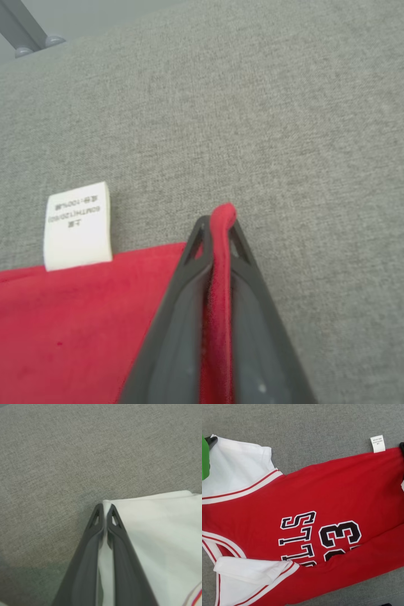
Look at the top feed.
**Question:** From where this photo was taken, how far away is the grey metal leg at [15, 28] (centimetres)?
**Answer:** Around 47.5 centimetres

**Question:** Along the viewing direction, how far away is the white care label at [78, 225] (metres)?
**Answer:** Around 0.108 metres

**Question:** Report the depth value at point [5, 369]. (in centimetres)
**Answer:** Around 9.8 centimetres

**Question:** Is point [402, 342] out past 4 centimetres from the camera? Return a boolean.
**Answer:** True

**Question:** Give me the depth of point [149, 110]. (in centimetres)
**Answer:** Around 15.0 centimetres

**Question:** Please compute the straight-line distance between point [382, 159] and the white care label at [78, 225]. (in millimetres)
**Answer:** Around 122 millimetres

